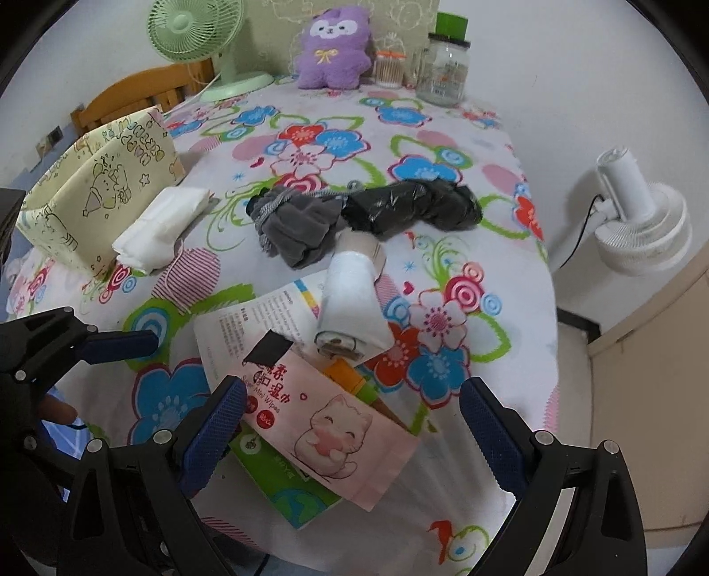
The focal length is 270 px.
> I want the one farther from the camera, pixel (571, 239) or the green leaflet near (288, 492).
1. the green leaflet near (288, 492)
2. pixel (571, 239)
2.
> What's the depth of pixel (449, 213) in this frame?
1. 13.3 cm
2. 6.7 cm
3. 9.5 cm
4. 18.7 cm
4.
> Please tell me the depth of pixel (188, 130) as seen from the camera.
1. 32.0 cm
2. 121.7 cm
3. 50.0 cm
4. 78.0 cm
1.
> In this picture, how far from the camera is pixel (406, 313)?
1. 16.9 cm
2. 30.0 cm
1.
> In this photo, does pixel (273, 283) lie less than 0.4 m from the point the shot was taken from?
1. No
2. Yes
2.
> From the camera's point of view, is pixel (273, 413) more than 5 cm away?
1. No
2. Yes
2.
